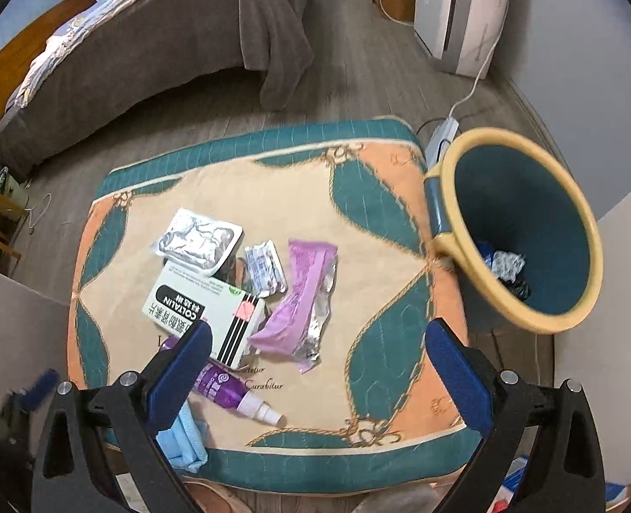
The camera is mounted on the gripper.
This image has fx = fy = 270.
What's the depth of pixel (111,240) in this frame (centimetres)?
30

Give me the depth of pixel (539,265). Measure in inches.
12

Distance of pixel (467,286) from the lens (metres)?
0.23

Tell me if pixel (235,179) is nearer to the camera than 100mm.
no

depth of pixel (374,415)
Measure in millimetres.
193

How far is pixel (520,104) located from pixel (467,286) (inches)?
34

